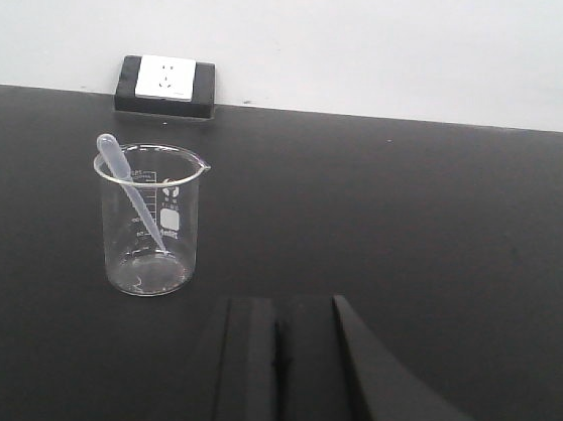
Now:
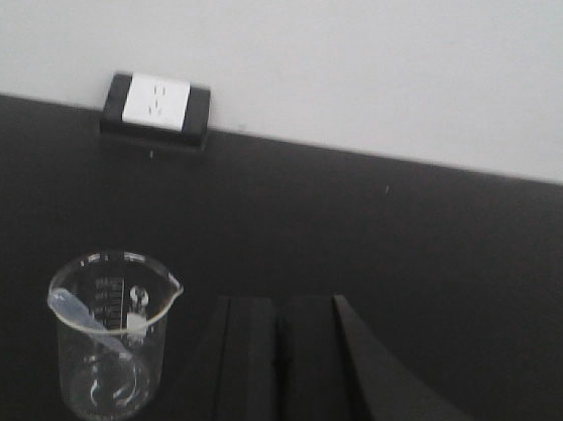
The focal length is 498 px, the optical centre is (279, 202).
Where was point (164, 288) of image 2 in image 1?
[194, 173]
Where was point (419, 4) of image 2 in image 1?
out of view
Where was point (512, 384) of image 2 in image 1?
[524, 267]
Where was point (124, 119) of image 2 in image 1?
[137, 93]
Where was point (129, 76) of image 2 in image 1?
[139, 56]
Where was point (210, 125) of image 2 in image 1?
[217, 100]
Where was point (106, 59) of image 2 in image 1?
[116, 45]
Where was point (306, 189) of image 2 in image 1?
[313, 142]
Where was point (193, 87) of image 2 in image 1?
[198, 63]
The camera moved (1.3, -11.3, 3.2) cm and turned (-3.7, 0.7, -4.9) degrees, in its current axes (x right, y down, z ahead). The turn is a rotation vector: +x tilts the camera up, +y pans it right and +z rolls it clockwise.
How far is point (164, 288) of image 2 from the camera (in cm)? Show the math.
Match in image 1: (194, 173)
Lens distortion: small
Without the rotation = (194, 173) rotated by (3.7, -0.7, 4.9) degrees = (191, 133)
Parallax in y = 133 - 288 = -155 px
Pixels from centre = 133 - 202 = -69 px
Depth = (focal length * move down - pixels from centre * move ahead) / parallax = (498 * (-11.3) - (-69) * 3.2) / (-155) = (-5627.4 - (-220.8)) / (-155) = -5406.6 / (-155) = 34.9 cm
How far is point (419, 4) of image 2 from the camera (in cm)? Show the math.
Match in image 1: out of view, so can't triangulate
Depth ≈ 72.8 cm
